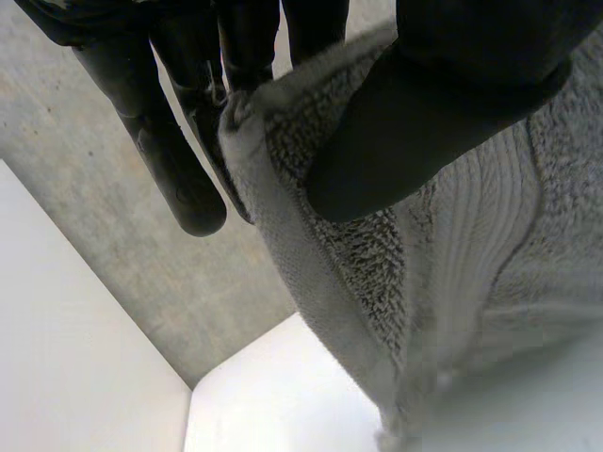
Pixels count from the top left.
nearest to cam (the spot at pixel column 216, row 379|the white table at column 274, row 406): The white table at column 274, row 406.
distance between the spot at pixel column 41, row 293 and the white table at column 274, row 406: 36.6 cm.
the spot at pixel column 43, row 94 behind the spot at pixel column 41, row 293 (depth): 10.2 cm.
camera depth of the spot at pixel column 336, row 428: 43.4 cm.
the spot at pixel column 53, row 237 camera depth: 61.9 cm.
